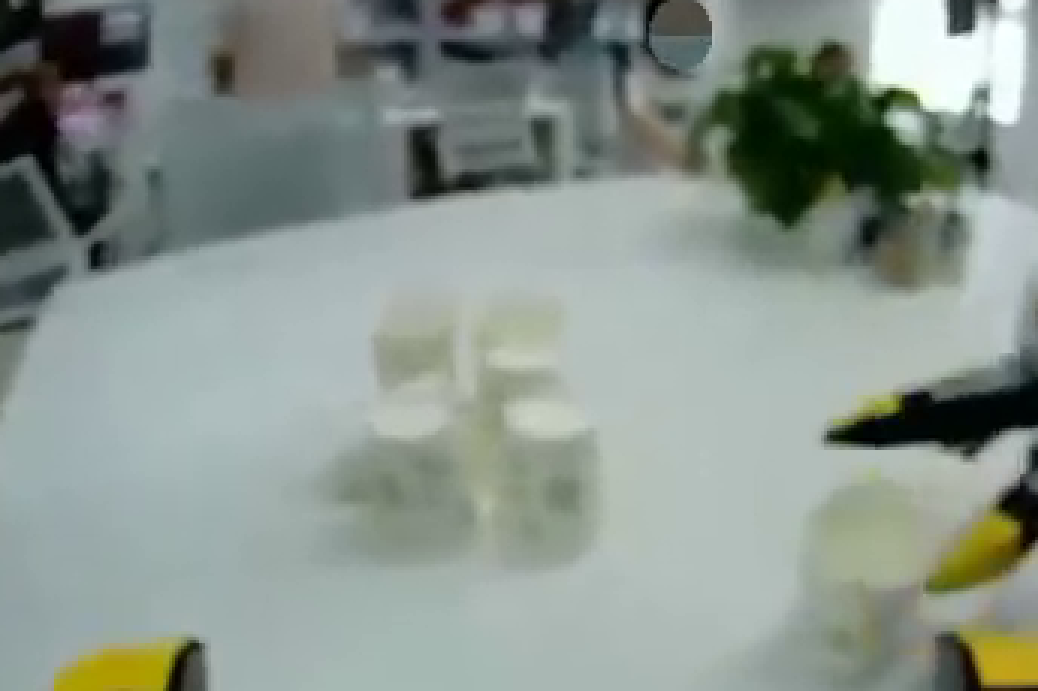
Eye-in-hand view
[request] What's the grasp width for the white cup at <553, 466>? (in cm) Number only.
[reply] 5.8
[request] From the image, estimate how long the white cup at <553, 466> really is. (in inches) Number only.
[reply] 3.8
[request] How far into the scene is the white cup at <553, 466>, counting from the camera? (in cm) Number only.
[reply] 34.4
